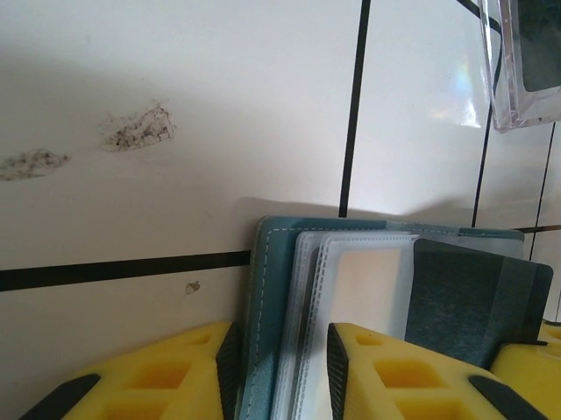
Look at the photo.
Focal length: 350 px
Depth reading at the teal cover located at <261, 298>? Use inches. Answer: 3.5
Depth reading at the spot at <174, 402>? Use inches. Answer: 2.2
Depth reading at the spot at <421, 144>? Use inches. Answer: 5.4
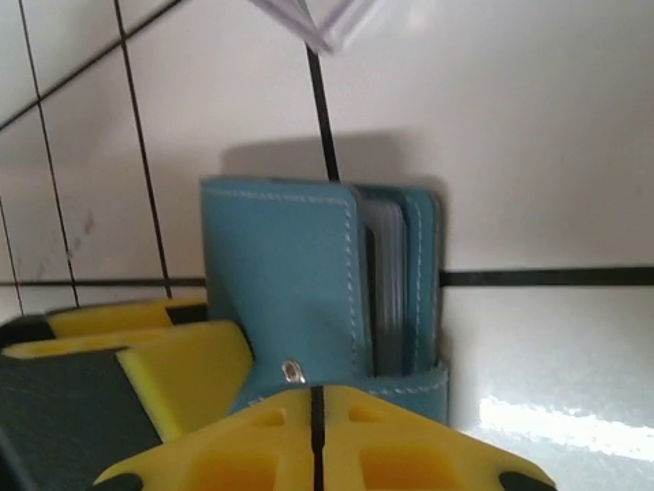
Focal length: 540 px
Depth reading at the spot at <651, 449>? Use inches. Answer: 4.2
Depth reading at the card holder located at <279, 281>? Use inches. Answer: 5.6
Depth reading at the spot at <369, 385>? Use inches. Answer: 4.9
